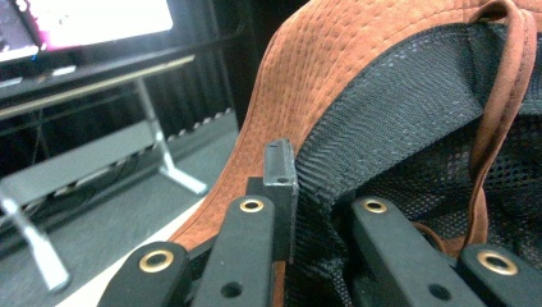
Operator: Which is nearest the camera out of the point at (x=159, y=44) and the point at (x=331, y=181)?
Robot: It looks like the point at (x=331, y=181) is nearer.
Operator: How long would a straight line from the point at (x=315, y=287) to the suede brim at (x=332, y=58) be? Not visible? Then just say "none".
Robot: About 0.08 m apart.
